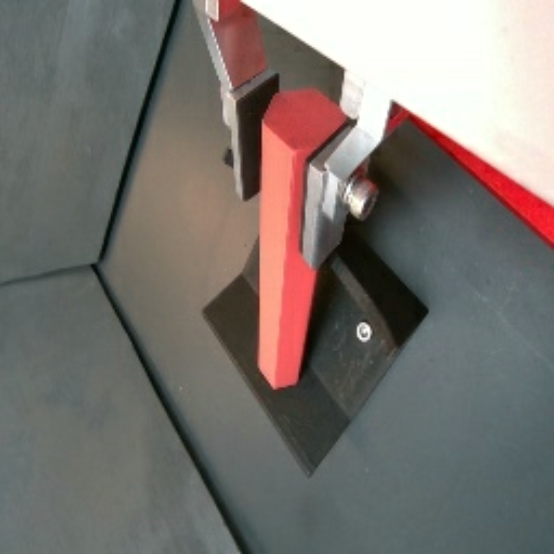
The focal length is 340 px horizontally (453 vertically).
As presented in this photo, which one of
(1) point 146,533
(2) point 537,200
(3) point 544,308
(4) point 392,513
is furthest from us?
(1) point 146,533

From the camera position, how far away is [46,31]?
11.91 inches

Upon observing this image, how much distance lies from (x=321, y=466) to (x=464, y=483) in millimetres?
96

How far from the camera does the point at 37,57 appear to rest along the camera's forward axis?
310 millimetres

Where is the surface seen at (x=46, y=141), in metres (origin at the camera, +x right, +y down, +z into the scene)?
(-0.229, -0.104, 0.342)

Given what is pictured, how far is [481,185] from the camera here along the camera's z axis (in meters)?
0.185

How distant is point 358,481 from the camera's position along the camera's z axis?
0.239 meters

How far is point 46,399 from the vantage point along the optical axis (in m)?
0.352

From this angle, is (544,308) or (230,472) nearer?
(544,308)

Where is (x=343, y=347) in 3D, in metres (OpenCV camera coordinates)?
(0.049, 0.036, 0.231)

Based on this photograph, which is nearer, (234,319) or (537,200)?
(537,200)

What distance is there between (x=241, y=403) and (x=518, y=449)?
0.197 metres

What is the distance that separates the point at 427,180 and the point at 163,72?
0.829 ft

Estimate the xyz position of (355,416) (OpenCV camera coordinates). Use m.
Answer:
(0.060, 0.074, 0.237)

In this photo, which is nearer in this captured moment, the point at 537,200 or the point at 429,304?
the point at 537,200

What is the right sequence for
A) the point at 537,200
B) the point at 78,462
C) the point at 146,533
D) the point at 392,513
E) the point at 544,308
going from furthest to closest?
the point at 78,462
the point at 146,533
the point at 392,513
the point at 544,308
the point at 537,200

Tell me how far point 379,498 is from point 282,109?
0.204 meters

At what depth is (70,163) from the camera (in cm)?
35.1

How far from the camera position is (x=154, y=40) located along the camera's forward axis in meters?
0.308

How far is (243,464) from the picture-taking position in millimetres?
299

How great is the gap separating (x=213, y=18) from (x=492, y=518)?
240 mm

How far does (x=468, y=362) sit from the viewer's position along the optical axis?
195 mm

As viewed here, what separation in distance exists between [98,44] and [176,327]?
211mm
